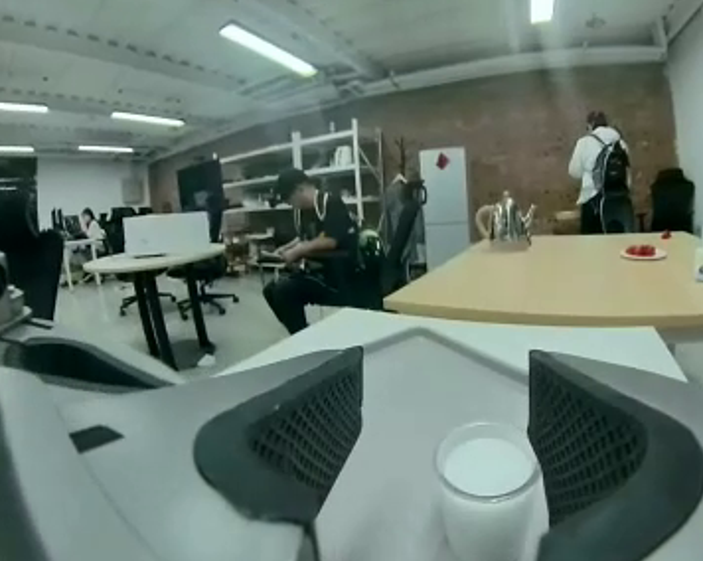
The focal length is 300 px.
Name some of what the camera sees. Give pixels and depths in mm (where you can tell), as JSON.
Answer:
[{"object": "cup", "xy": [488, 490]}, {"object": "wooden table", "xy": [624, 277], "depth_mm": 567}]

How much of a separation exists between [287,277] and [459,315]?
146.6 centimetres

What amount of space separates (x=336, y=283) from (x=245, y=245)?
151.53 inches

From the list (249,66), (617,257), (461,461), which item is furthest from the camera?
(249,66)

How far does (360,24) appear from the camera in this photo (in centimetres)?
254.0

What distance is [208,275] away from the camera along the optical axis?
304.6cm

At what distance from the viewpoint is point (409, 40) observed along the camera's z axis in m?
2.815

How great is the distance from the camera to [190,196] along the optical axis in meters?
4.394

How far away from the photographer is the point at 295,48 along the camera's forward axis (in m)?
3.067

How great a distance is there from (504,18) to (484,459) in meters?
3.731

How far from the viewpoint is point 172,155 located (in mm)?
6755

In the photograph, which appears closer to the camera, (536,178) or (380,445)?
(380,445)

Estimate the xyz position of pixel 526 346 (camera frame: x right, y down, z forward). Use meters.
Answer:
(0.262, 0.115, 0.417)

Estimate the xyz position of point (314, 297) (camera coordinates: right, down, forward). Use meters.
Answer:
(-0.228, 0.106, 1.947)

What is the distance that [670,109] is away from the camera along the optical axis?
1.786 m

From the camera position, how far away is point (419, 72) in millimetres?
3069

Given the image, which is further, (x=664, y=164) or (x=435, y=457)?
(x=664, y=164)

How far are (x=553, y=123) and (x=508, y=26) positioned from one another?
1.339 m
